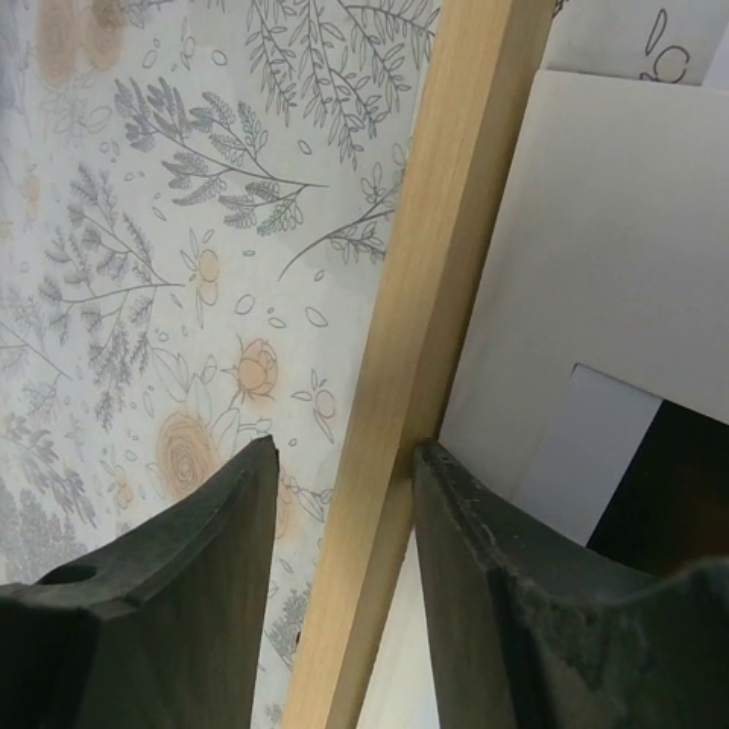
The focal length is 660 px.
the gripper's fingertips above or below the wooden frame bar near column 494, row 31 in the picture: Below
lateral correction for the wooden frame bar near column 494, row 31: Right
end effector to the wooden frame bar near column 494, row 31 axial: 4.1 centimeters
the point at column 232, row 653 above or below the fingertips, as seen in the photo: Below
